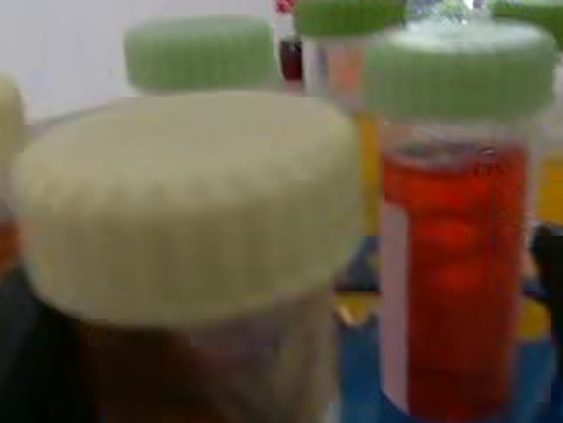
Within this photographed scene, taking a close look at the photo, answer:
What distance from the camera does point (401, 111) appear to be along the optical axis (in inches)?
4.84

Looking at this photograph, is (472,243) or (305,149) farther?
(472,243)

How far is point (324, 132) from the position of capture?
6.9cm

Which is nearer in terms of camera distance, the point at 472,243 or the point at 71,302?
the point at 71,302

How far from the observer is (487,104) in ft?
0.389

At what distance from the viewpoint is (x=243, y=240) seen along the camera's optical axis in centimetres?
6.0

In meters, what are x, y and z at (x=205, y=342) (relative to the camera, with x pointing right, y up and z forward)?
(-0.007, -0.012, 0.065)

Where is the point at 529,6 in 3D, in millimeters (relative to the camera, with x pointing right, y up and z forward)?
(62, 51, 170)

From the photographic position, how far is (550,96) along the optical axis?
12.6 cm

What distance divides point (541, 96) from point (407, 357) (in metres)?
0.058

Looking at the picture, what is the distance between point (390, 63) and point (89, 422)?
78 mm

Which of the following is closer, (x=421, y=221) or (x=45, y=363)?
(x=45, y=363)

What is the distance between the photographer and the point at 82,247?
6.1 centimetres

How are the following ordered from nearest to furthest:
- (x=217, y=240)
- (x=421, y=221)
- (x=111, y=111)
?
(x=217, y=240) → (x=111, y=111) → (x=421, y=221)

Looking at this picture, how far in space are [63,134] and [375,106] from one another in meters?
0.068

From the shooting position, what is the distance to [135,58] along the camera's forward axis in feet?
0.508

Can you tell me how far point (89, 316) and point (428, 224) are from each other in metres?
0.080

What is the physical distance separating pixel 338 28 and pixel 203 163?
0.151 meters

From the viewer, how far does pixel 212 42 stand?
0.480ft

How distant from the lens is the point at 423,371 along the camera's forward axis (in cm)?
14.0

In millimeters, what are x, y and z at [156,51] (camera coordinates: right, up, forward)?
(-27, 35, 150)

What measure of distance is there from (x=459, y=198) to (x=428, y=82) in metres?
0.023

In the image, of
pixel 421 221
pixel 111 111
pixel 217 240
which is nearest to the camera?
pixel 217 240
